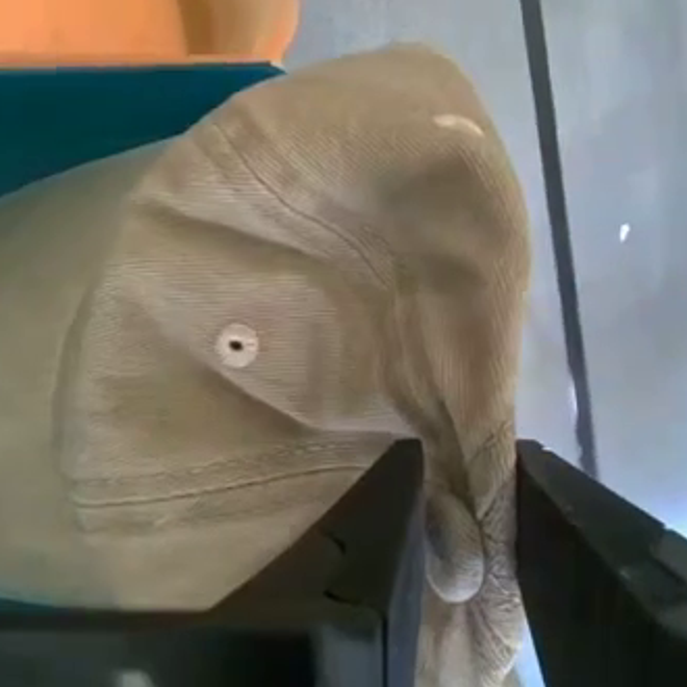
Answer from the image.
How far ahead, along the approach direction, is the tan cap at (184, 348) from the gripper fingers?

approx. 1.3 cm

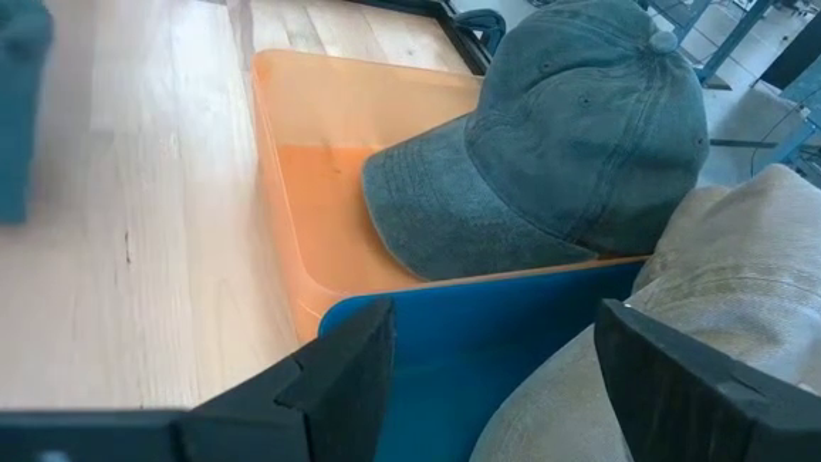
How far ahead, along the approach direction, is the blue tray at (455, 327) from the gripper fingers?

approx. 11.8 cm

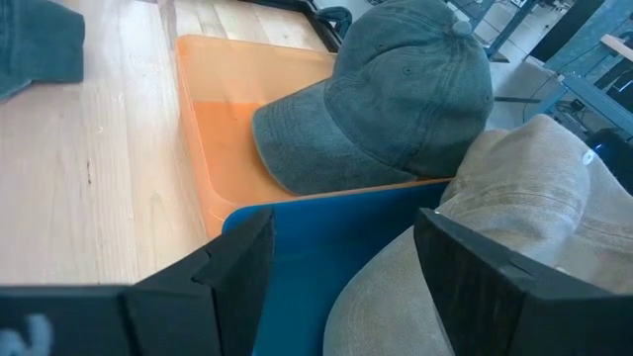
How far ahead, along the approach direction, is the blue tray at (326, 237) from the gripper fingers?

approx. 13.3 cm

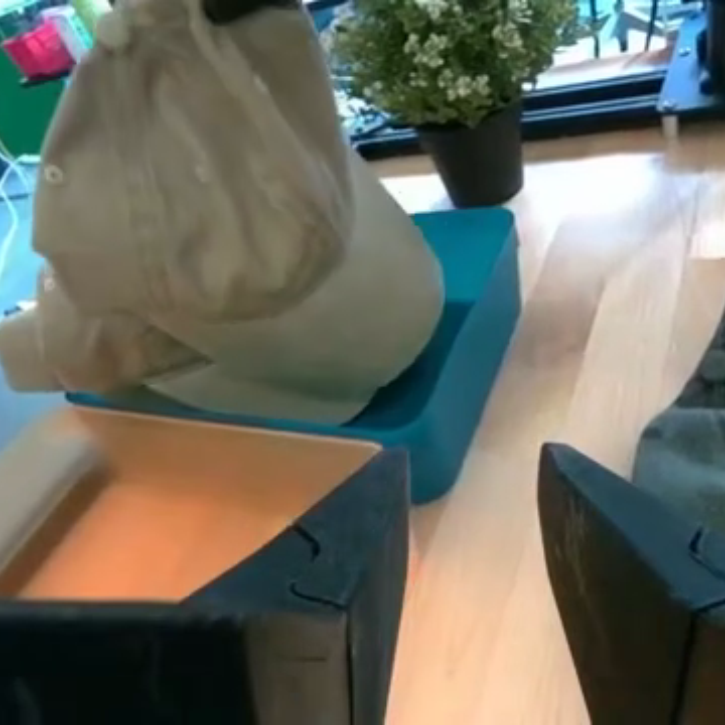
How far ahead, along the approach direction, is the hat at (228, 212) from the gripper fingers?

approx. 18.9 cm

